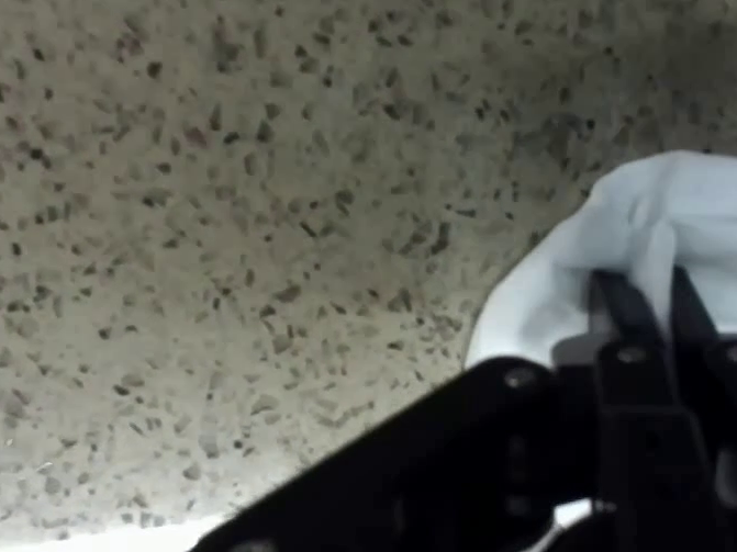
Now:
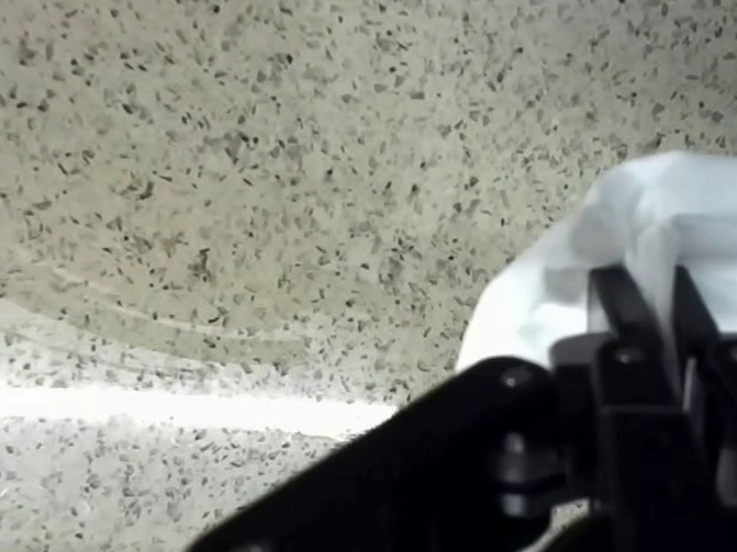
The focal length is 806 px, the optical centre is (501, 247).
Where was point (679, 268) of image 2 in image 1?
moved
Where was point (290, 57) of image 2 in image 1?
out of view
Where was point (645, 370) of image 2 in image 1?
on the gripper
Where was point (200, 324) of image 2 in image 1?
hidden
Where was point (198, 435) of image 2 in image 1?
out of view
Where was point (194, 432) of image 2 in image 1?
out of view
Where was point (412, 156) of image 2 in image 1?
out of view
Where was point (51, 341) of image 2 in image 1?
hidden
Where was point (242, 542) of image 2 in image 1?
on the gripper
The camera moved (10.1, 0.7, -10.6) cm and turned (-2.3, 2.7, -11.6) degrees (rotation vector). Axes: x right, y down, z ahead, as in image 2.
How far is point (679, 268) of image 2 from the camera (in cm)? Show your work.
In image 1: it moved, so can't triangulate
Depth ~ 16.7 cm
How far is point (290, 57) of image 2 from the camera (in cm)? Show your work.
In image 1: out of view, so can't triangulate
Depth ~ 27.3 cm
